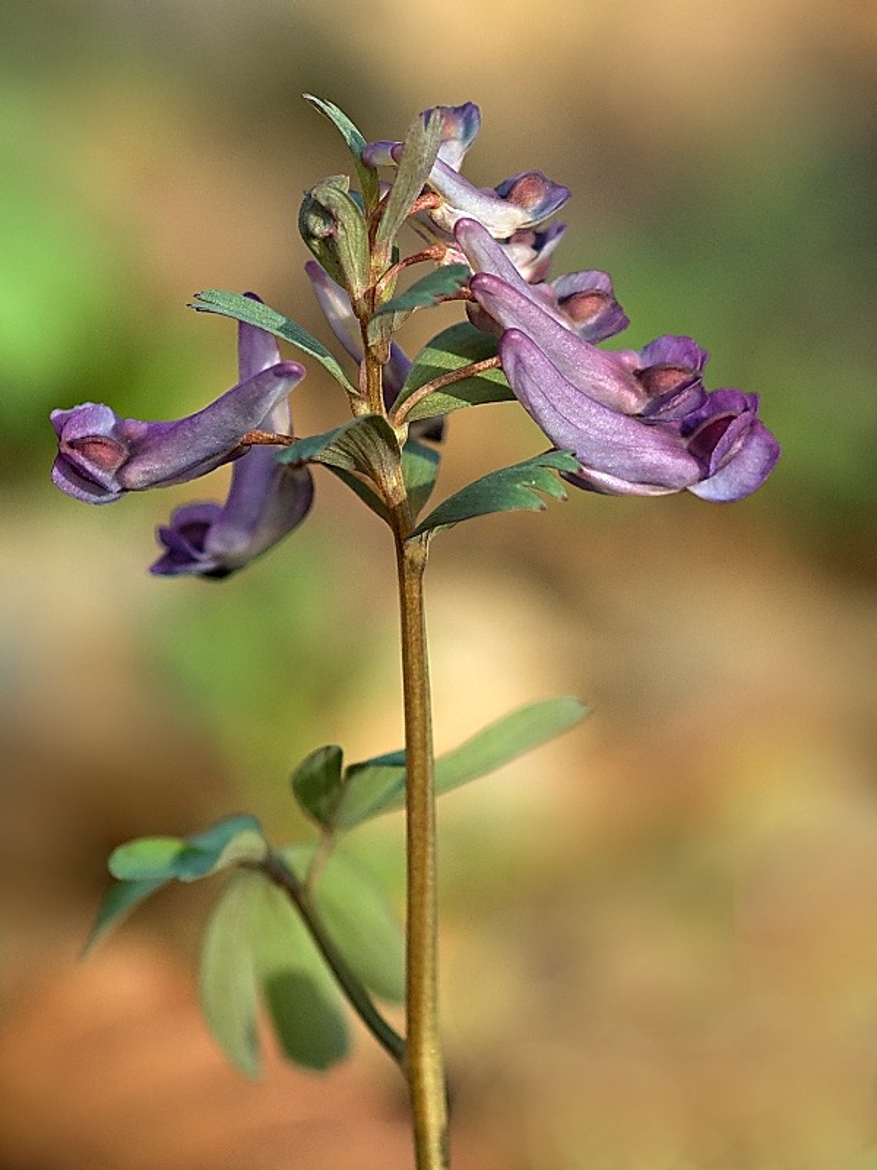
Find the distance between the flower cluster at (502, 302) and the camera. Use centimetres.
Roughly 12.9 cm.
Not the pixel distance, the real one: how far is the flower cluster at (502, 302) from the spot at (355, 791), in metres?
Roughly 0.045 m.
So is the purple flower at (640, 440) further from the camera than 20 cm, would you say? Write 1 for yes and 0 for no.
0
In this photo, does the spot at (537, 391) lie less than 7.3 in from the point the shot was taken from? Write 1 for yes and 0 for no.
1
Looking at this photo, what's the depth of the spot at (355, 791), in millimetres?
Roughly 152 mm.
